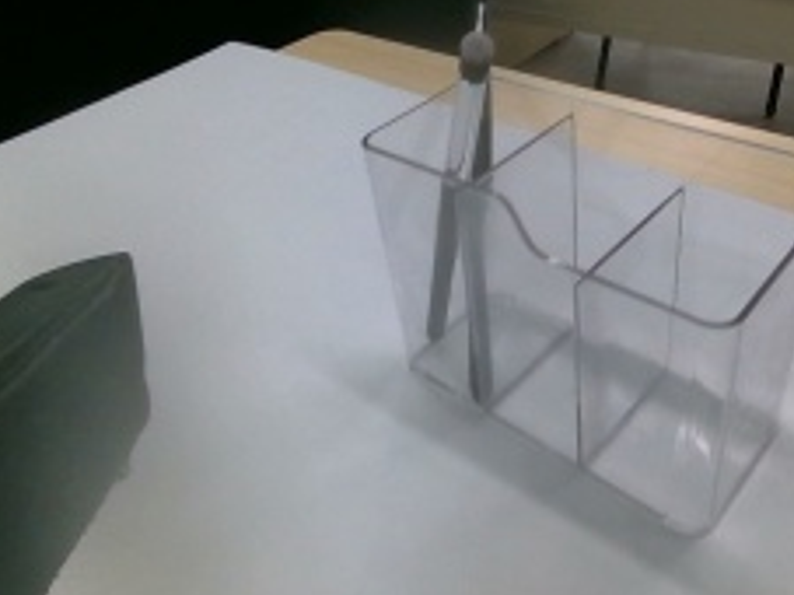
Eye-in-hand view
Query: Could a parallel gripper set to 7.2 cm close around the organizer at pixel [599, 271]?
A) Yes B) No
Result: B
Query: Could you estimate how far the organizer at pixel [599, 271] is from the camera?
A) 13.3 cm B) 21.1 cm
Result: B
